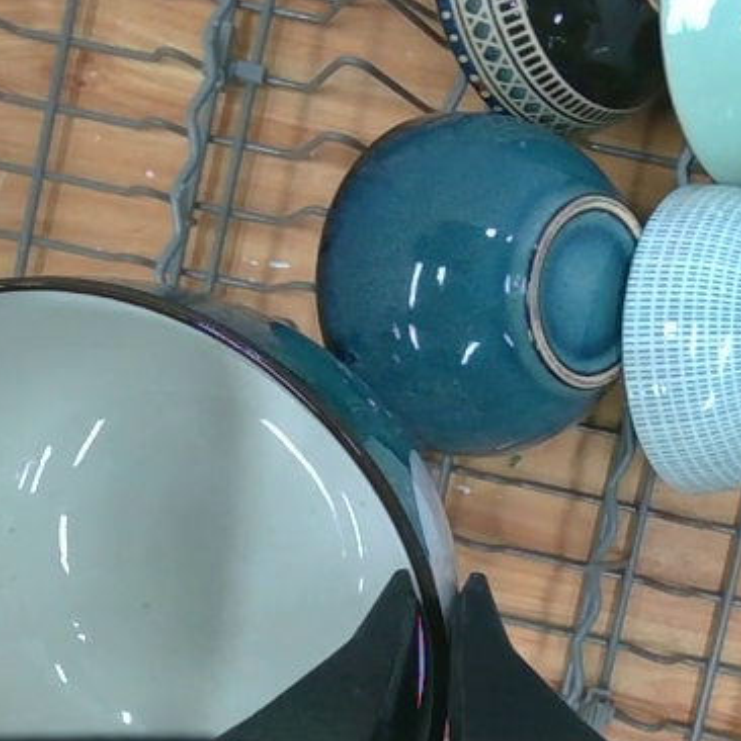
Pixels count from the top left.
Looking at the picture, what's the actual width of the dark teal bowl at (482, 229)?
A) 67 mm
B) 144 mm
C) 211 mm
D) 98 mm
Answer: D)
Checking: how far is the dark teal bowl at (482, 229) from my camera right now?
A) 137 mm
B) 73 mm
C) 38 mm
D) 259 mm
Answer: D)
